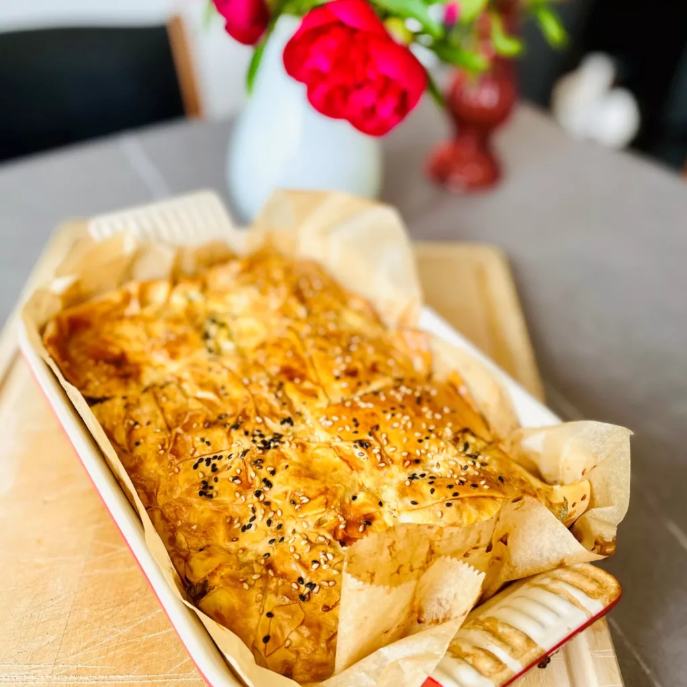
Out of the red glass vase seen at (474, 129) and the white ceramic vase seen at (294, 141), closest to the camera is the white ceramic vase.
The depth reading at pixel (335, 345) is 699mm.
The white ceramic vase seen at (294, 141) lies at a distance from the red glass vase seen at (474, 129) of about 241mm.
